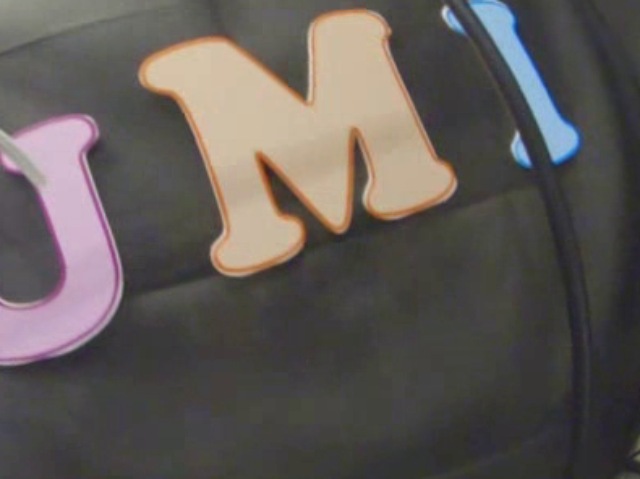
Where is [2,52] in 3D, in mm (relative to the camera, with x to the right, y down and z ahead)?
(-354, -277, 512)

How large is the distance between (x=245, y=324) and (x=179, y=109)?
0.284m

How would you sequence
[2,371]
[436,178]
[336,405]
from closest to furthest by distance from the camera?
[2,371], [336,405], [436,178]

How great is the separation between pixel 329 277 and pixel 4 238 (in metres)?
0.375

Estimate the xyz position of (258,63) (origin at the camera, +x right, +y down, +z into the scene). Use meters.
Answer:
(-0.054, -0.231, 0.584)

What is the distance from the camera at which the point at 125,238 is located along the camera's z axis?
0.531m

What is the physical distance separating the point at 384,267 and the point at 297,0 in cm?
39.6

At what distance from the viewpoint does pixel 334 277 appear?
604 millimetres

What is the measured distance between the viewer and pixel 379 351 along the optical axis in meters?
0.611

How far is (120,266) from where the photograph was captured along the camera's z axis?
0.525m

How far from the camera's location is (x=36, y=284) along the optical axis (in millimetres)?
495

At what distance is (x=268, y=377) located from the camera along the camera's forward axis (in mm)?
566

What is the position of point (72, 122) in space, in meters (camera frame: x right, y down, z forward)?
(-0.262, -0.155, 0.516)

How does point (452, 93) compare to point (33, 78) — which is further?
point (452, 93)

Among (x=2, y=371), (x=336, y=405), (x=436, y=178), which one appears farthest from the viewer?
(x=436, y=178)

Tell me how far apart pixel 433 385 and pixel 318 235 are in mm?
255

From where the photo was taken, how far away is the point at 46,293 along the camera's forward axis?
498 mm

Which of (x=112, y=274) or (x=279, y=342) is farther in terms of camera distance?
(x=279, y=342)

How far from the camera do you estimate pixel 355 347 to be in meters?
0.603

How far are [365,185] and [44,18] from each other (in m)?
0.454

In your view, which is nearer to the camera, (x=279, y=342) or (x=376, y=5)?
(x=279, y=342)

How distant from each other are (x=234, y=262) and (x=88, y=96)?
27.3 cm

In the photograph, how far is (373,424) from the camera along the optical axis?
60.0 centimetres
